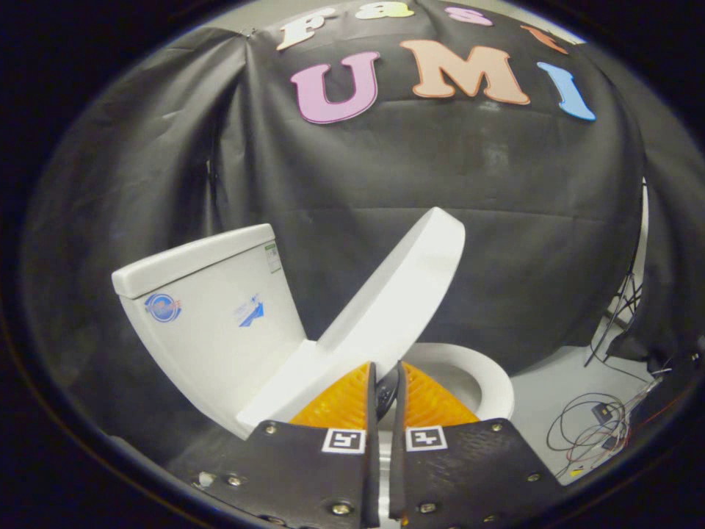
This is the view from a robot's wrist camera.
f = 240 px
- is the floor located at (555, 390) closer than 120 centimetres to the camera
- Yes
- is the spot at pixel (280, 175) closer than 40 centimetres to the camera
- No
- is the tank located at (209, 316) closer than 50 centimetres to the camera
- Yes
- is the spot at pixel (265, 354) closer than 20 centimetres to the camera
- No
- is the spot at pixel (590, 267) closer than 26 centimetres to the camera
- No
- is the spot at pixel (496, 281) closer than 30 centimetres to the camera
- No
